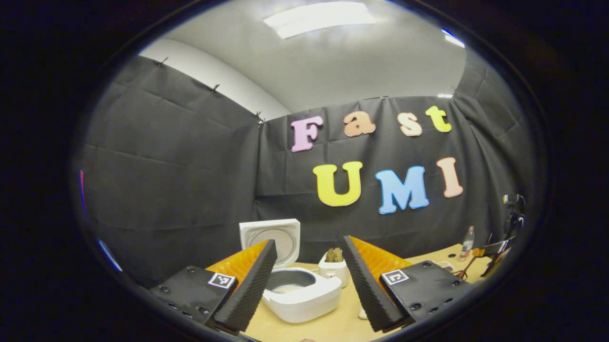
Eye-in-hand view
Input: Quick one: depth of the point at [201, 121]? Answer in a sentence.
Output: Its depth is about 850 millimeters.
Input: Tell me the distance from the viewpoint to the point at [236, 89]. Answer in a sentence.
Output: I'd estimate 1867 millimeters.
Input: What's the distance from my viewpoint to the point at [394, 246]? Answer in a sentence.
Output: It's 730 millimeters away.
